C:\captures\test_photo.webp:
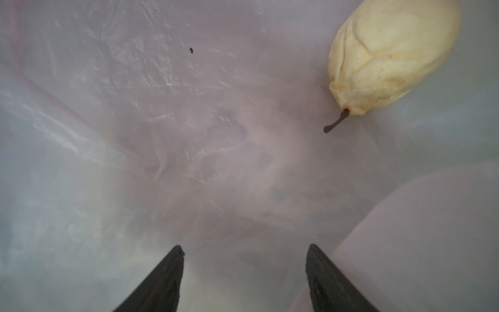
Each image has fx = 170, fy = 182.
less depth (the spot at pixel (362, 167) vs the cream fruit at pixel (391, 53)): The cream fruit at pixel (391, 53)
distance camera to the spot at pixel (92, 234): 13.9 centimetres
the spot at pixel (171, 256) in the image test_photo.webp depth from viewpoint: 8.2 centimetres
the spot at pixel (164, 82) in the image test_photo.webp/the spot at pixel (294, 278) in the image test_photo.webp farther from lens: The spot at pixel (164, 82) in the image test_photo.webp
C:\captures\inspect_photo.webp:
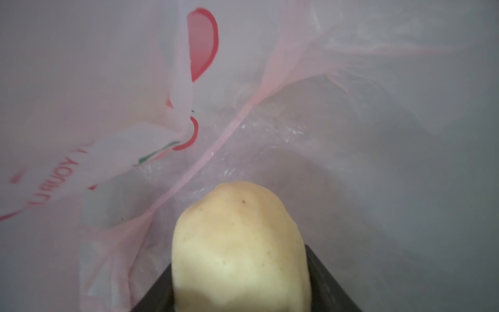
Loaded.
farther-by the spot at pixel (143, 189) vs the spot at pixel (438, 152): 6.0 centimetres
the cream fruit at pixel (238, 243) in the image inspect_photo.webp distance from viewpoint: 6.0 centimetres
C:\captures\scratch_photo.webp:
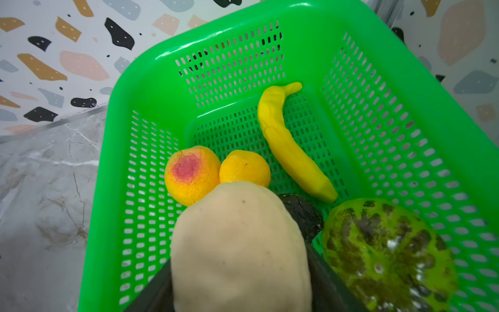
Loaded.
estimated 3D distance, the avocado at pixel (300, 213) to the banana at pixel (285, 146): 6.8 centimetres
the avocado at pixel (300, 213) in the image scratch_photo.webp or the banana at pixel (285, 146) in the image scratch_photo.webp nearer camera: The avocado
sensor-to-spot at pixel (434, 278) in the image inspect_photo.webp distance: 13.0 centimetres
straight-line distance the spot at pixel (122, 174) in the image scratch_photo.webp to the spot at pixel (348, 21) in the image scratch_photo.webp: 24.4 centimetres
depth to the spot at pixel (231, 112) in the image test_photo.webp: 15.4 centimetres
